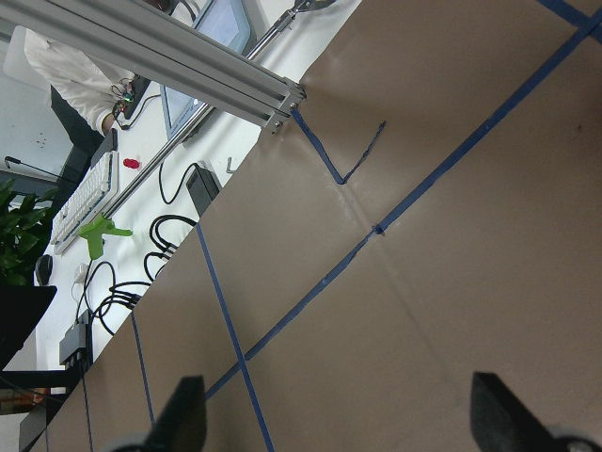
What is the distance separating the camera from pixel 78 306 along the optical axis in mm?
1184

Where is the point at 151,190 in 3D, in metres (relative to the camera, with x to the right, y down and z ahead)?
(-0.342, -0.080, 0.992)

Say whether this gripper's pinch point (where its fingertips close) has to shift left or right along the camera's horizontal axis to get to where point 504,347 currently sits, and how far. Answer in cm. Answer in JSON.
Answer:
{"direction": "right", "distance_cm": 14.3}

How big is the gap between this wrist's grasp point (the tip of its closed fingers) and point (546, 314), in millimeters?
229

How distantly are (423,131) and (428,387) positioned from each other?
23.3cm

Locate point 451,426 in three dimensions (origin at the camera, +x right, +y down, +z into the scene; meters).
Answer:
(0.120, 0.161, 0.352)

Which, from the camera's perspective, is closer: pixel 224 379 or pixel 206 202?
pixel 224 379

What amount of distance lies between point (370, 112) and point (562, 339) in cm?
28.2

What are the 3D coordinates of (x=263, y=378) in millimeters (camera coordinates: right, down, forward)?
(-46, 180, 518)

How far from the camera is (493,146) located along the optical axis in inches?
14.47

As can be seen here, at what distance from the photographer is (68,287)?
1280 mm

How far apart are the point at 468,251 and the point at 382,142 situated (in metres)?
0.148

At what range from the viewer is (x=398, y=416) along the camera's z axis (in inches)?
15.24

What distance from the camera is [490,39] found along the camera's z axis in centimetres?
38.5

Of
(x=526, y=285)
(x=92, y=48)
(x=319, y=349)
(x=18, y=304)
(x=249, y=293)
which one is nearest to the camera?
(x=526, y=285)

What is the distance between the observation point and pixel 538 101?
0.347m

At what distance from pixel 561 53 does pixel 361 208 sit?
0.710 feet

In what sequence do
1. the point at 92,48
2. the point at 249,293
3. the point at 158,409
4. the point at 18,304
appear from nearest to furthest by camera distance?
the point at 92,48
the point at 249,293
the point at 158,409
the point at 18,304

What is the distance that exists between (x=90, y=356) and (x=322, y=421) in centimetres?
80.7

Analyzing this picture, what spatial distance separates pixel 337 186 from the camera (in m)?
0.486

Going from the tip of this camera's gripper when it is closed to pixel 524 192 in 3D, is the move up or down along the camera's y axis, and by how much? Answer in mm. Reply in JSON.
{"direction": "up", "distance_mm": 84}

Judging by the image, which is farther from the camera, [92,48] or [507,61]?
[92,48]

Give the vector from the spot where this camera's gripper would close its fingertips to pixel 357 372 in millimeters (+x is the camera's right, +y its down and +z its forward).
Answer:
(42, 84, 265)

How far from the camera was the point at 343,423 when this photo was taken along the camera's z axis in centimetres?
42.7

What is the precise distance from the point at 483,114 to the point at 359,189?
0.140 m

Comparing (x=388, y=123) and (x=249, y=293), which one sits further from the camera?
(x=249, y=293)

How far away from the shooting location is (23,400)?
115.7cm
